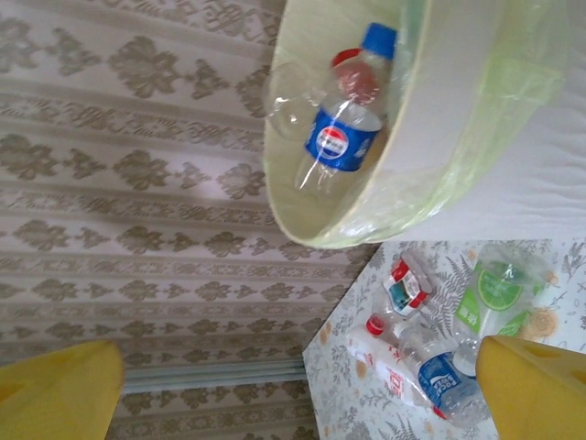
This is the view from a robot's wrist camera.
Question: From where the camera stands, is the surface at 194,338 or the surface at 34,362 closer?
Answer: surface at 34,362

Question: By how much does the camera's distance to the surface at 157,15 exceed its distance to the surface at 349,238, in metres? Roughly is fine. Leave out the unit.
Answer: 0.13

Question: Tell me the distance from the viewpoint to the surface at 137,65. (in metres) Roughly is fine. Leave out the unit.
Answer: 0.38

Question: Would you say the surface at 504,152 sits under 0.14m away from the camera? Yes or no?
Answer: No.

